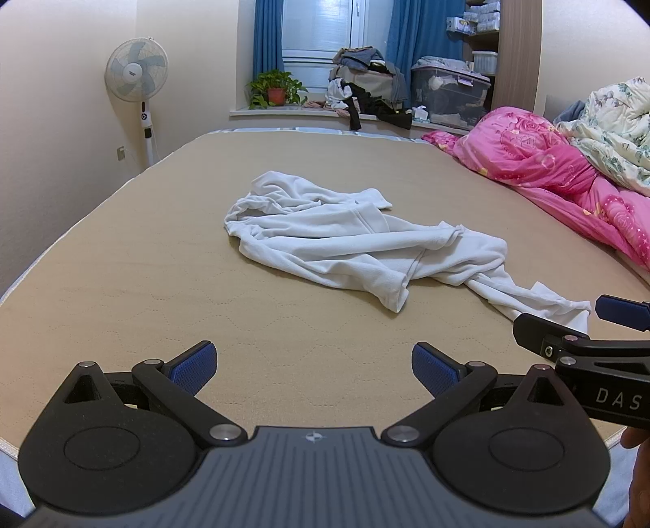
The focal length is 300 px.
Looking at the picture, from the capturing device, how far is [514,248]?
22.77 inches

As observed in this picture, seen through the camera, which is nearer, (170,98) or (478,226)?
(478,226)

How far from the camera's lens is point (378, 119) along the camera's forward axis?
192.0cm

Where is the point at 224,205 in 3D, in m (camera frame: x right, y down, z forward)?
(-0.206, -0.144, 0.633)

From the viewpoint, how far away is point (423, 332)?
35.4cm

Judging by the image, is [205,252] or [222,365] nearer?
[222,365]

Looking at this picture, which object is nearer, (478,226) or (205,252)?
(205,252)

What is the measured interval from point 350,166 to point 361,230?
53.9cm

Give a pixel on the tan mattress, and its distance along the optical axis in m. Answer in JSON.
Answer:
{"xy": [121, 284], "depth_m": 0.392}

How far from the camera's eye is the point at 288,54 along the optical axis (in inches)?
85.67

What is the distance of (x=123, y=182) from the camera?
5.932ft

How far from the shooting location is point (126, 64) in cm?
126.6

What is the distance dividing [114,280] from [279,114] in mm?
1894

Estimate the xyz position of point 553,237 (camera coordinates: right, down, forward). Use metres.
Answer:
(0.667, -0.095, 0.662)

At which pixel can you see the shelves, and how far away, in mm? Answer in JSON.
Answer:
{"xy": [483, 41], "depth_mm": 1716}

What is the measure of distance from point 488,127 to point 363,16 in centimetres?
190.8

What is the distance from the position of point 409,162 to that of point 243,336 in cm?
99.8

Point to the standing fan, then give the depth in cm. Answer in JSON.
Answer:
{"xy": [137, 75], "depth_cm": 134.5}

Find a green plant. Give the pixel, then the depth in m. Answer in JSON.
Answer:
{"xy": [276, 91], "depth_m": 2.071}

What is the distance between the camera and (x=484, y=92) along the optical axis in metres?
1.75

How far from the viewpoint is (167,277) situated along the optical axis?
1.361 ft
